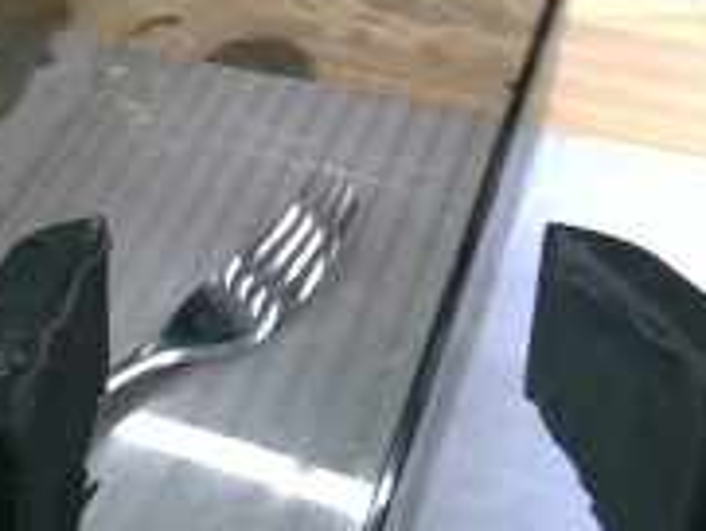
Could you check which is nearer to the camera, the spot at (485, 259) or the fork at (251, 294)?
the spot at (485, 259)
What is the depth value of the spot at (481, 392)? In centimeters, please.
22 cm
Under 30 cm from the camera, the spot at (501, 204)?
yes
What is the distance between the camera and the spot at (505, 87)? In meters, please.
0.27 m
